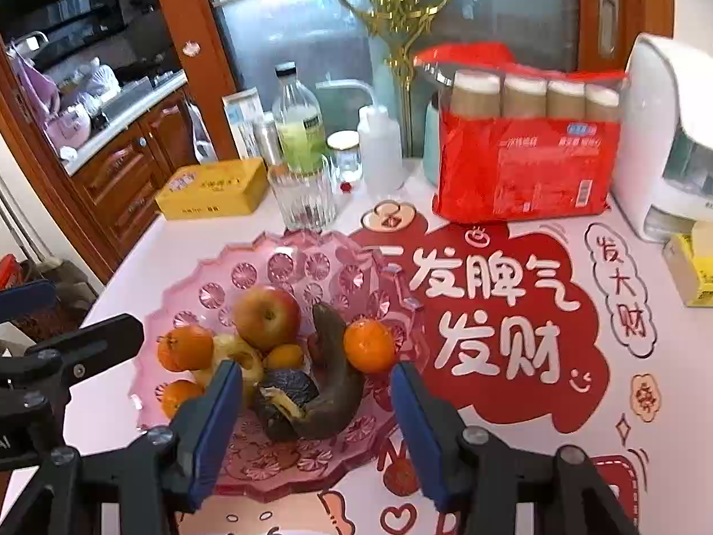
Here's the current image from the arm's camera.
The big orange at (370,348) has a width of four centimetres.
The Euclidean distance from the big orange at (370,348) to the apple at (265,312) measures eleven centimetres.
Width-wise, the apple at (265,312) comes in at six centimetres.
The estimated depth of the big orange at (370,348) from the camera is twenty-seven centimetres.
